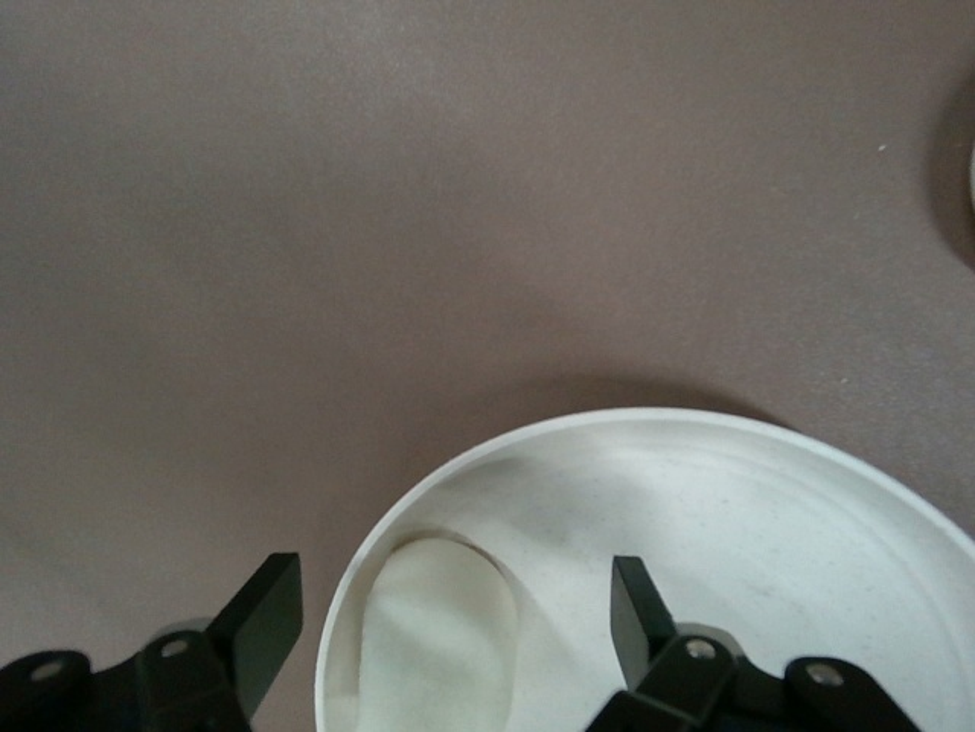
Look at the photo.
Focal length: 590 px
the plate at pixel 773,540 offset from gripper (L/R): 8.8cm to the right
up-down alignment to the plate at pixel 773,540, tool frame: 1.6cm up
